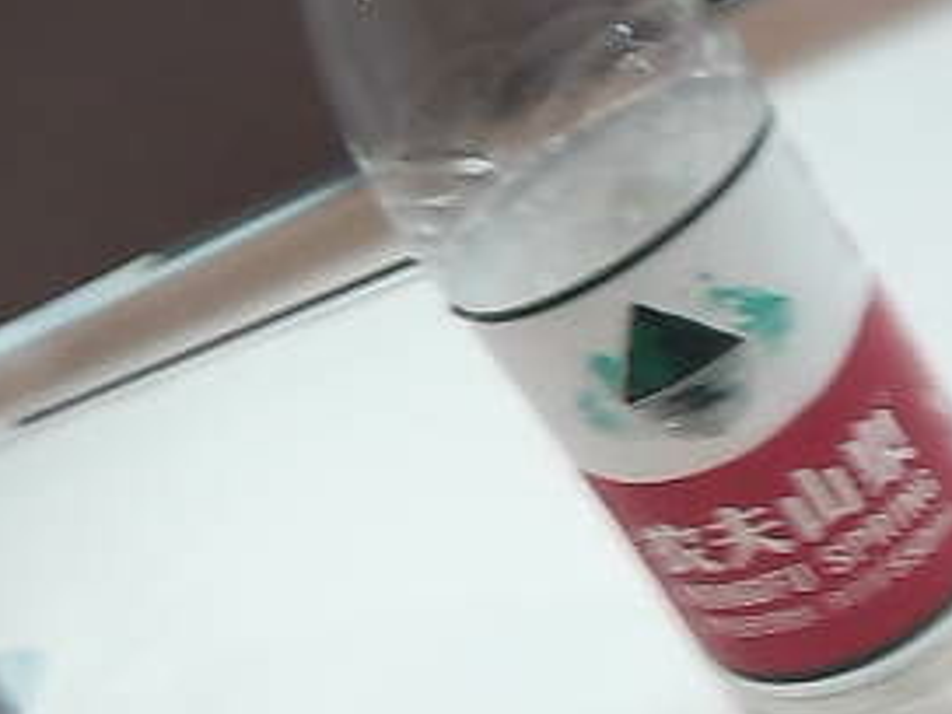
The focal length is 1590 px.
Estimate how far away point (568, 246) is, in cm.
25.6
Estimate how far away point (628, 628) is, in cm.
41.4
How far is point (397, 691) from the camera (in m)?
0.458
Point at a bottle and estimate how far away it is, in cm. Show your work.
Pixel: (565, 134)
Endpoints: (486, 338), (779, 128)
Span in pixels = sqrt((779 - 486)**2 + (338 - 128)**2) = 360 px
Real span ~ 5.8 cm
Depth = focal length * real span / span in pixels = 1590 * 5.8 / 360 = 25.6 cm
